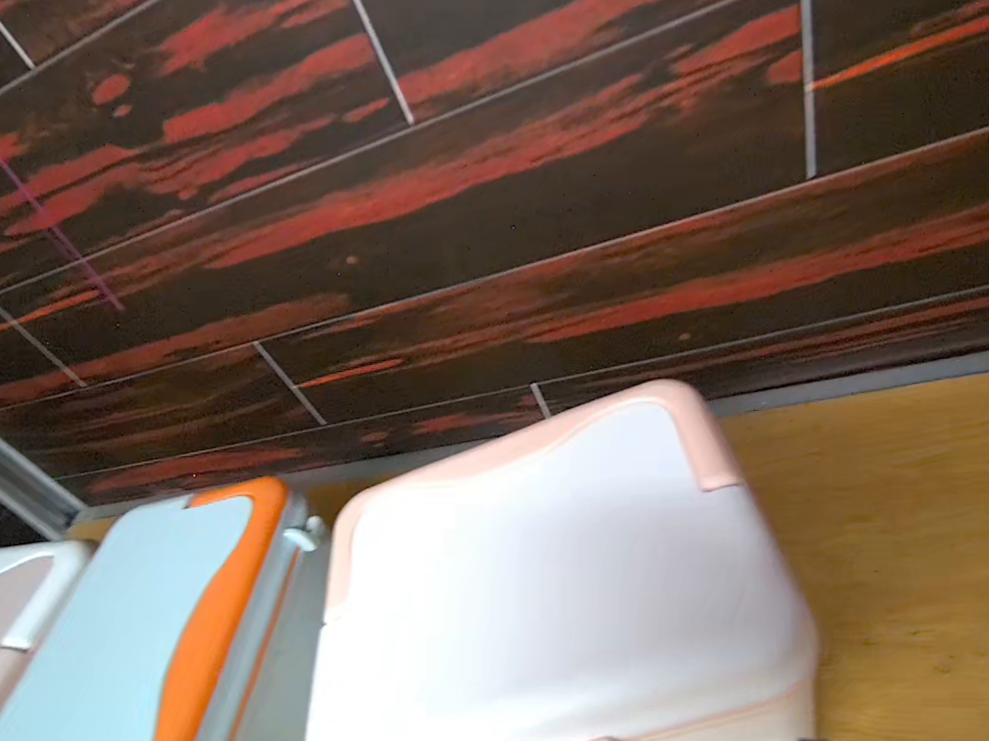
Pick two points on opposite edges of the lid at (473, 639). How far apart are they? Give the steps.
Actual span ≈ 20.5 cm
Opposite edges: (311, 703), (765, 526)
Span in the image = sqrt((765 - 311)^2 + (703 - 526)^2) = 487 px
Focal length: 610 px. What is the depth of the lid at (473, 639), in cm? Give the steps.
Distance from the camera = focal length * actual span / span in the image = 610 * 20.5 / 487 = 25.7 cm
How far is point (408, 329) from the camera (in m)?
0.513
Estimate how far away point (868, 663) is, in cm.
33.8
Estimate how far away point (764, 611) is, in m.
0.221
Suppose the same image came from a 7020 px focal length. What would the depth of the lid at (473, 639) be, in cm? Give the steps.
Distance from the camera = focal length * actual span / span in the image = 7020 * 20.5 / 487 = 295.5 cm
